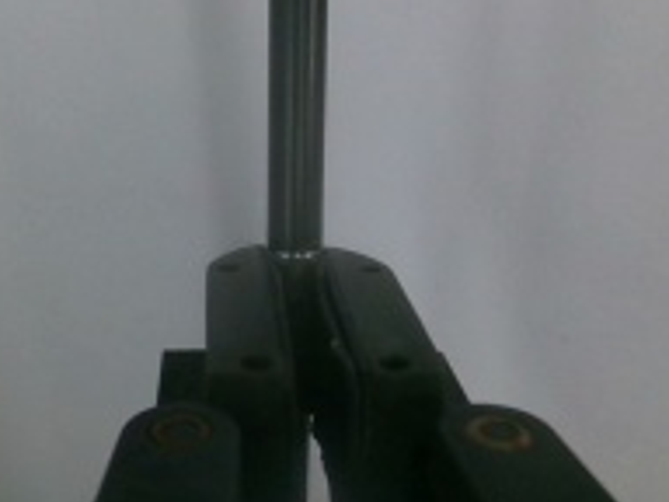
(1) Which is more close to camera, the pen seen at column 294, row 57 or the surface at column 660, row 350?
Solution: The pen seen at column 294, row 57
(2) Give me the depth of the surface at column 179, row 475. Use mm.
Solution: ~61mm
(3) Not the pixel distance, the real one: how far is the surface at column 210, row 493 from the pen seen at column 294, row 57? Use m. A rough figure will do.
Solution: ~0.04m
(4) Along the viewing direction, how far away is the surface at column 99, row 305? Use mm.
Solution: ~161mm
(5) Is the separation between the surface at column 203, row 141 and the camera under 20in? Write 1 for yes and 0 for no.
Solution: 1
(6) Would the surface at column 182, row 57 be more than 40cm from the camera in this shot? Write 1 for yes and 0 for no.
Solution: 0
